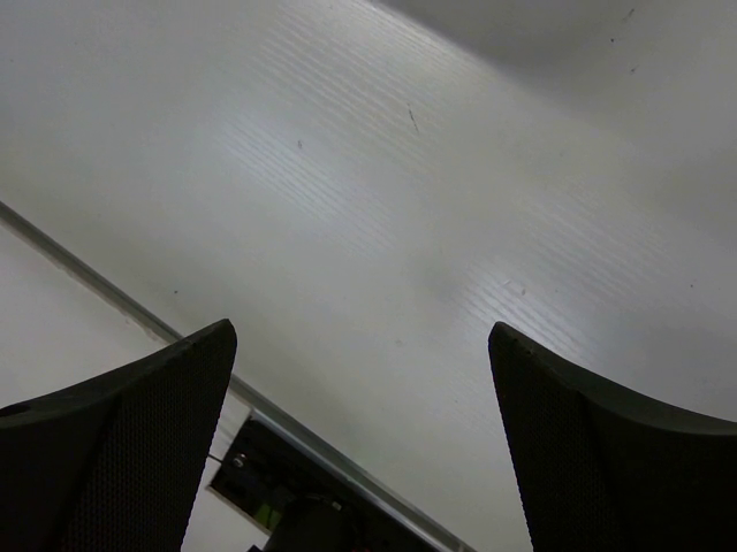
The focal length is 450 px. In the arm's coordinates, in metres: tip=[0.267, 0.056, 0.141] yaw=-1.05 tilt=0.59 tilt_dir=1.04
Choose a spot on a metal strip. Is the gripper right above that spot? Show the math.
Metal strip: at (267, 413)
Where the gripper would land: (440, 228)
Gap right in the picture: about -0.136 m
Gap up in the picture: about -0.170 m
Picture right, in the arm's axes = (cos(yaw), sin(yaw)) = (cos(-1.05), sin(-1.05)) = (0.498, -0.867)
Picture up, in the arm's axes = (-sin(yaw), cos(yaw)) = (0.867, 0.498)
Move = gap right * picture right + gap up * picture up = -0.136 * (0.498, -0.867) + (-0.170) * (0.867, 0.498) = (-0.215, 0.033) m
New position = tip + move = (0.267, 0.056) + (-0.215, 0.033) = (0.052, 0.089) m
Distance to move = sqrt((-0.215)^2 + 0.033^2) = 0.218 m
Lined up (within 0.02 m)? 0.218 >= 0.02, so no
